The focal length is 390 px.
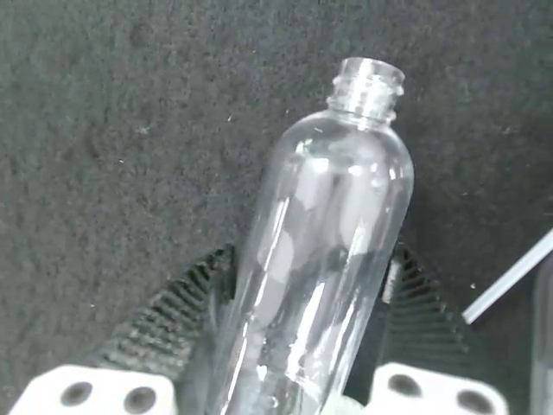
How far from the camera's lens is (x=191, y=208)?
0.145 meters

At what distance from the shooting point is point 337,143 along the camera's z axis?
12.5 cm

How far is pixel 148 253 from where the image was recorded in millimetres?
152

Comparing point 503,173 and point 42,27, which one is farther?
point 42,27

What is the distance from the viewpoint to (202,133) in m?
0.141

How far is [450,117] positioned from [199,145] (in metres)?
0.085

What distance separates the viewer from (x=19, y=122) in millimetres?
157

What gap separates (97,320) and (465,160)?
150mm

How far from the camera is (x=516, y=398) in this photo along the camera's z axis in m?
0.088

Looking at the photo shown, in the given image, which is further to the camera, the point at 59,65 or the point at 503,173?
the point at 59,65

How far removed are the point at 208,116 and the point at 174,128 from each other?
0.56 inches

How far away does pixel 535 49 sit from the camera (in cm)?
11.7

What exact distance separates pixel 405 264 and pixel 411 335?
3.2 cm

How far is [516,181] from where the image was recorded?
121 mm

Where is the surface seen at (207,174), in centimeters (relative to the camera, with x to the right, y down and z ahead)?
(-2.3, -1.1, 14.2)

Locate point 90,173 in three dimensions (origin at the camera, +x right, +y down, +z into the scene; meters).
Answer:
(-0.071, -0.012, 0.154)

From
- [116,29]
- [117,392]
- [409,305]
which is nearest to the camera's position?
[117,392]

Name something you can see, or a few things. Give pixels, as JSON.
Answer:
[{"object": "clear bottle", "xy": [323, 234]}]
